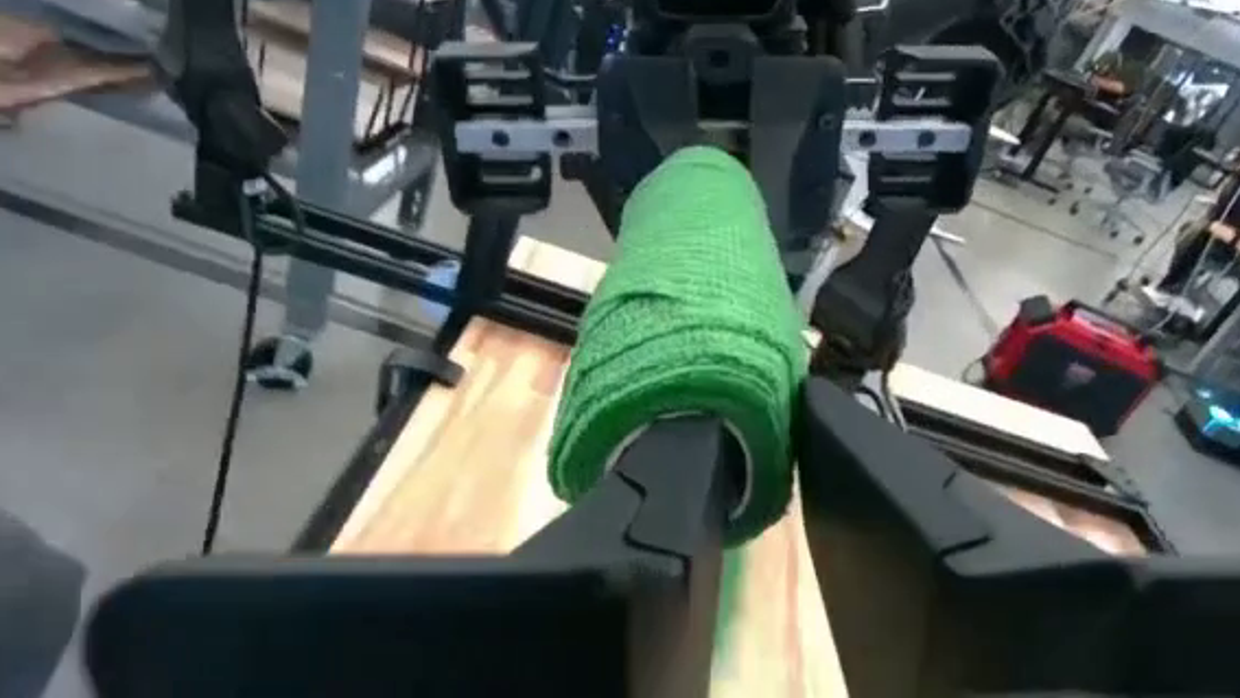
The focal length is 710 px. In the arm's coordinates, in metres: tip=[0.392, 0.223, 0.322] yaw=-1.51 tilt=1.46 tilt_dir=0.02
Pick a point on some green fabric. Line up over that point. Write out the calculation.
Green fabric: at (689, 346)
Where the gripper would land: (760, 419)
Gap right in the picture: about -0.016 m
Gap up in the picture: about -0.008 m (measured in the arm's xy plane; from this camera angle, the point appears above the landing spot)
Picture right, in the arm's axes = (cos(yaw), sin(yaw)) = (cos(-1.51), sin(-1.51)) = (0.061, -0.998)
Picture up, in the arm's axes = (-sin(yaw), cos(yaw)) = (0.998, 0.061)
Move = gap right * picture right + gap up * picture up = -0.016 * (0.061, -0.998) + (-0.008) * (0.998, 0.061) = (-0.009, 0.015) m
New position = tip + move = (0.392, 0.223) + (-0.009, 0.015) = (0.383, 0.238) m
Distance to move = sqrt((-0.009)^2 + 0.015^2) = 0.017 m
Lined up already (within 0.02 m)? 0.017 < 0.02, so yes
